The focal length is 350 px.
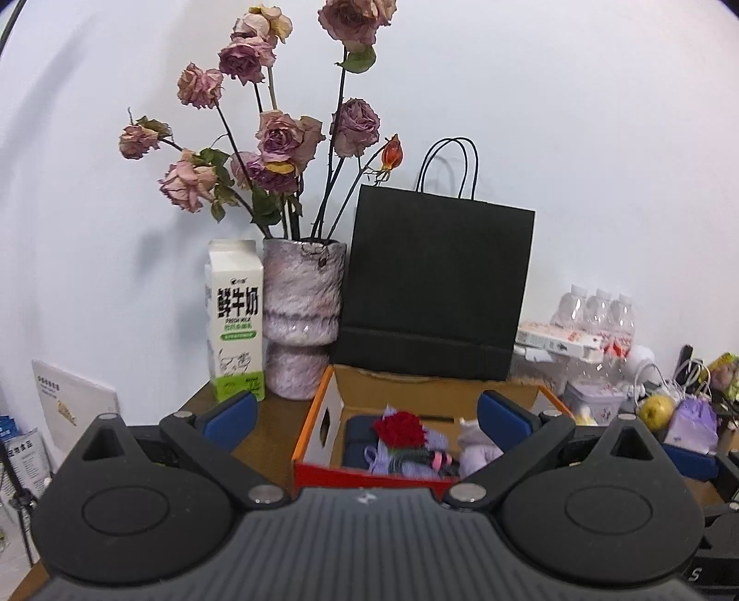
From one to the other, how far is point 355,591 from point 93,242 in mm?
855

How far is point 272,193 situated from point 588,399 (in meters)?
0.572

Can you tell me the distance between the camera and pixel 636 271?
546 mm

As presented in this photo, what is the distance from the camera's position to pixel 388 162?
1.092 ft

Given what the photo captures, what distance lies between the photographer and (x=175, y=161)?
550 mm

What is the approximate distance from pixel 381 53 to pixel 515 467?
64.8 cm

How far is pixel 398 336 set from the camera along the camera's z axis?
1.588ft

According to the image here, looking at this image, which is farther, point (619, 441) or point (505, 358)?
point (505, 358)

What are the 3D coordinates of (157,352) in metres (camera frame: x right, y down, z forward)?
(-0.449, 0.093, 0.635)

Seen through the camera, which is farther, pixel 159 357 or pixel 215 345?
pixel 159 357

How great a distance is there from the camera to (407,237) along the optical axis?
0.462 meters

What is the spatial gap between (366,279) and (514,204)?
0.978ft

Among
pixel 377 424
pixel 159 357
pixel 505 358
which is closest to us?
pixel 377 424

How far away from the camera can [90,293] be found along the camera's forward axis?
61.6 centimetres

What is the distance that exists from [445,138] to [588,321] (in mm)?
420

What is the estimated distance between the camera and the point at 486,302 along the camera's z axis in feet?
1.522

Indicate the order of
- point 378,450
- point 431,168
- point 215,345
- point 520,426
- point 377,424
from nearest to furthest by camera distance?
point 520,426 → point 378,450 → point 377,424 → point 215,345 → point 431,168

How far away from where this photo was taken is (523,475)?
0.212ft

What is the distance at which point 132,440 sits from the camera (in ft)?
0.228

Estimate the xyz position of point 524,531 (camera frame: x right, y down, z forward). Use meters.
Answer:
(0.027, 0.038, 0.045)

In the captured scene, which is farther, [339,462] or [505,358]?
[505,358]

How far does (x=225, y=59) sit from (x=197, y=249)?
0.388 metres

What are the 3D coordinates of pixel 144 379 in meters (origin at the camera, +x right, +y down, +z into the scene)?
(-0.507, 0.160, 0.652)
